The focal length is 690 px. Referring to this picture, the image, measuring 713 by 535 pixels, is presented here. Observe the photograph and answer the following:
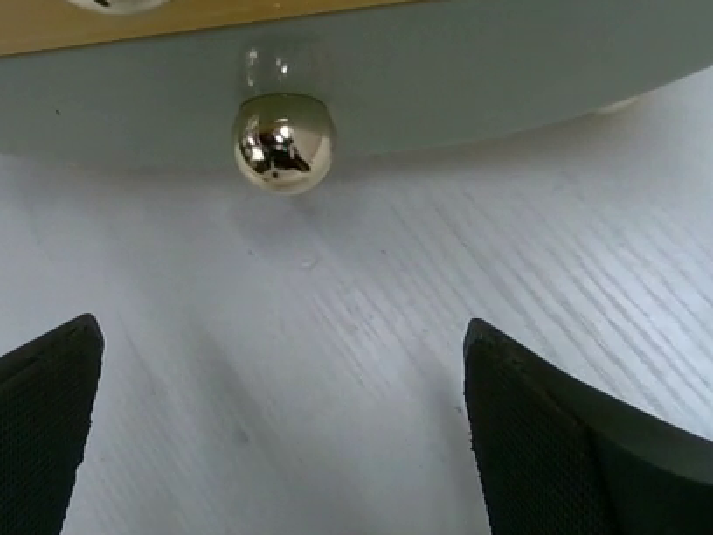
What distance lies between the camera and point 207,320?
0.20 metres

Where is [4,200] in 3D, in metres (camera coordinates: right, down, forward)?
(-0.118, -0.023, 0.220)

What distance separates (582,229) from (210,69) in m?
0.12

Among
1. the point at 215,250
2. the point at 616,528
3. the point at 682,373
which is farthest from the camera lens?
the point at 215,250

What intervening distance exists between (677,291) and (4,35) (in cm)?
16.9

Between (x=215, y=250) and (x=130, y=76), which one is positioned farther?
(x=215, y=250)

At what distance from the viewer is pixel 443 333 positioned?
193 mm

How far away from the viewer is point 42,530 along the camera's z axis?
116mm

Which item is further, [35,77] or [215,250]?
[215,250]

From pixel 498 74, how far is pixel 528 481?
0.07 m

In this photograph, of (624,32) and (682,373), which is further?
(682,373)

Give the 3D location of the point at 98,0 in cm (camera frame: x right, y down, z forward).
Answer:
(-3.0, -3.1, 7.6)

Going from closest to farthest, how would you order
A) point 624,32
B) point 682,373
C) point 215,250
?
point 624,32 < point 682,373 < point 215,250

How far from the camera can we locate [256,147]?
132 mm

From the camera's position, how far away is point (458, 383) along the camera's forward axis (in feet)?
0.62

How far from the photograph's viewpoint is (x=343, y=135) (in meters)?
0.15

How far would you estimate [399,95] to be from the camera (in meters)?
0.14

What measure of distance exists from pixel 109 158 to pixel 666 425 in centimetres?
12.6

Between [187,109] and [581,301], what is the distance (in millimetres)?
116

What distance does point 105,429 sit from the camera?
0.664ft

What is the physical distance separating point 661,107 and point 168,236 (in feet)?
0.48

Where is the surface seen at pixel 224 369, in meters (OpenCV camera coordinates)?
(-0.039, 0.030, 0.200)

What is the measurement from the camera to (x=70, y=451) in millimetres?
130
